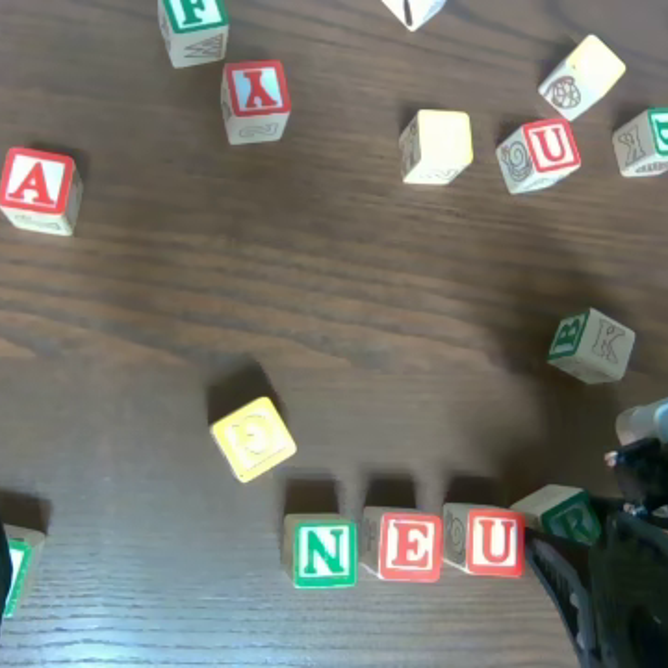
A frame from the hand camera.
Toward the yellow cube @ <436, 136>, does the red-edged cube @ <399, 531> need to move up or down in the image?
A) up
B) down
A
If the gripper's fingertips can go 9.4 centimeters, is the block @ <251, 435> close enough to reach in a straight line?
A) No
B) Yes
A
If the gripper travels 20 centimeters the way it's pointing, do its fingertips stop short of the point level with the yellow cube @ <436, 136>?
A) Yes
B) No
A
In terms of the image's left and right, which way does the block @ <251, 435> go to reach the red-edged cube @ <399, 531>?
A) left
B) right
B
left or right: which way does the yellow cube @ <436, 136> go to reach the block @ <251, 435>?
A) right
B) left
B
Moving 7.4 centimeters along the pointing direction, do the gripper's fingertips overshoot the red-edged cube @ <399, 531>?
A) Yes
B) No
B
